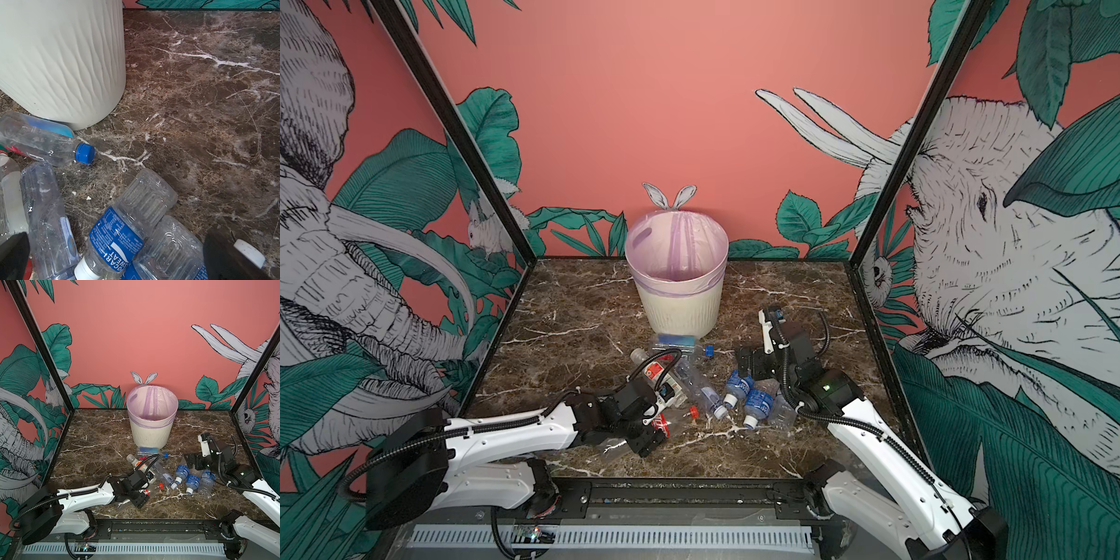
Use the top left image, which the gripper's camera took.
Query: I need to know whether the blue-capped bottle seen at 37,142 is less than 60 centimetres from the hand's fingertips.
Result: yes
